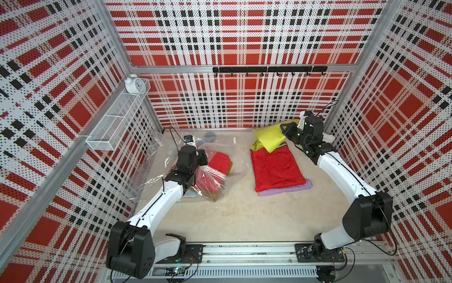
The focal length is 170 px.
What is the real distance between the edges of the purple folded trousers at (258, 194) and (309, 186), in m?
0.281
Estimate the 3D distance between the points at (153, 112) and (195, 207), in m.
0.675
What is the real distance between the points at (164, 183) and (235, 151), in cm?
47.4
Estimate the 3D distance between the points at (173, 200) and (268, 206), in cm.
52.7
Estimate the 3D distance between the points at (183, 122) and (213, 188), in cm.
63.6
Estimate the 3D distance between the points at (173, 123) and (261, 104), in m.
0.643
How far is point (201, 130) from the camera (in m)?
1.310
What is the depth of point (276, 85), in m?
1.029
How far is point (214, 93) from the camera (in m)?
1.068
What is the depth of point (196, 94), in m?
1.067
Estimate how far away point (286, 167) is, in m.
0.981
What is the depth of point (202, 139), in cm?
105.1
